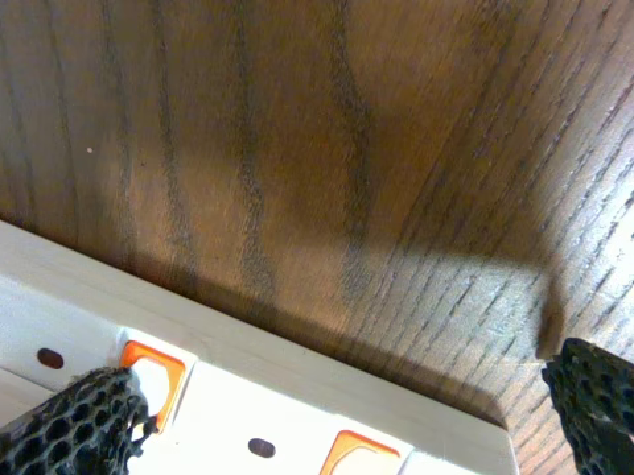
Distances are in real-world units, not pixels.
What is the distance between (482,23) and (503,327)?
0.210 feet

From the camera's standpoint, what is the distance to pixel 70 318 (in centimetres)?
9.9

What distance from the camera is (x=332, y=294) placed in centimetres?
10.3

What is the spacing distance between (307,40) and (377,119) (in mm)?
19

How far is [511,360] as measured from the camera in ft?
0.330

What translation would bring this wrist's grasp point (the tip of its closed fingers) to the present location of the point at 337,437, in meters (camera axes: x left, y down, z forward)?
(-0.003, 0.011, 0.003)

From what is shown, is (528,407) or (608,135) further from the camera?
(528,407)

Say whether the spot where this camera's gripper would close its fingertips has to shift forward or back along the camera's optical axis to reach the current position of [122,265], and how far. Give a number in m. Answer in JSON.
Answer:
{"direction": "forward", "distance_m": 0.018}

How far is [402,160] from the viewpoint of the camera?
0.275 feet

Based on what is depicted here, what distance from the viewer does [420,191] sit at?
86mm

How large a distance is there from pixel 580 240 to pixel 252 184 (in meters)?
0.068

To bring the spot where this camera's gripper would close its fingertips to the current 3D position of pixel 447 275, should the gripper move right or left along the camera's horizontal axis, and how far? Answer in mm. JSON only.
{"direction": "right", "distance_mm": 27}

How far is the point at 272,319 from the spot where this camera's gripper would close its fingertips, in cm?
2.4

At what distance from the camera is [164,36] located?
0.083m

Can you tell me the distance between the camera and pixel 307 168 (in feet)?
0.292

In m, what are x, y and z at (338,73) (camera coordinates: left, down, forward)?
(-0.004, -0.030, 0.079)

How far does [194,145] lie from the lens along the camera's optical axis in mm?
92

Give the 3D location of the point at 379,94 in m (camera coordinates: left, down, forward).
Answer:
(-0.012, -0.027, 0.079)

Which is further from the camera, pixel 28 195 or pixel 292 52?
pixel 28 195

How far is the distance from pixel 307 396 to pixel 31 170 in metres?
0.086

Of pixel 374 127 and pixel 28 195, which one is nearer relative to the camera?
pixel 374 127

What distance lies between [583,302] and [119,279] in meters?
0.108

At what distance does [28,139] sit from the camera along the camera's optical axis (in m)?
0.101

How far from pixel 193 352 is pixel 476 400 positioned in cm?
7.1

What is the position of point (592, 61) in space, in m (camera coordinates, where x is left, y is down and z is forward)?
(-0.046, -0.029, 0.069)
